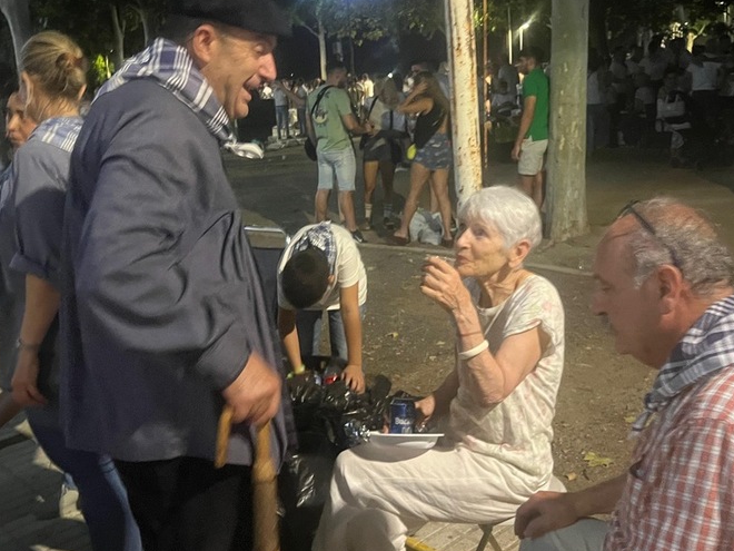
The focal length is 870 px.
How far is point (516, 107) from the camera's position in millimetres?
17586

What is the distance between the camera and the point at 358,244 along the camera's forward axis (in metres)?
8.98

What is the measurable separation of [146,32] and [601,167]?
13.9 meters

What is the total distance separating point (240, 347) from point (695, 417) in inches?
38.1

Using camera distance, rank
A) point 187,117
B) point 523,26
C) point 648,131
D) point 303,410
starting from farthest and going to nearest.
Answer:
point 523,26
point 648,131
point 303,410
point 187,117

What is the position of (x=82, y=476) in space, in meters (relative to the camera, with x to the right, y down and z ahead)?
(-0.92, 0.65, 2.87)

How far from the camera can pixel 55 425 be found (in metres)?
2.99

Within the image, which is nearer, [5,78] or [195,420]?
[195,420]

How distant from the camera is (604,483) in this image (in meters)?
2.25

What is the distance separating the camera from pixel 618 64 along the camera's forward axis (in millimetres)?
16461

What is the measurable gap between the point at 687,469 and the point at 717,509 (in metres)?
0.08

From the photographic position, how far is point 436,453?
270 centimetres

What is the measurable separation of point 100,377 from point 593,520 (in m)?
1.30

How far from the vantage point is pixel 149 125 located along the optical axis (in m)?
1.96

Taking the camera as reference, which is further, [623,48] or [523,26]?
[523,26]

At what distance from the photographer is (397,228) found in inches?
376

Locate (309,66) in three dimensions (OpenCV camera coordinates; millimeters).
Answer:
(-3336, -12203, 50665)

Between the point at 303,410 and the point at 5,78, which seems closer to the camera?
the point at 303,410

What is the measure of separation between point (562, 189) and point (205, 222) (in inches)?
261

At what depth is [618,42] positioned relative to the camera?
27.0m

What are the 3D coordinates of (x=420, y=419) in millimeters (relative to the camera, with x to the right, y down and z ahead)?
(191, 505, 3085)

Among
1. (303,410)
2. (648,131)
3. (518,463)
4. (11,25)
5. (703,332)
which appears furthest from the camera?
(648,131)

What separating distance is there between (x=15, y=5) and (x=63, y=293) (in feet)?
37.9
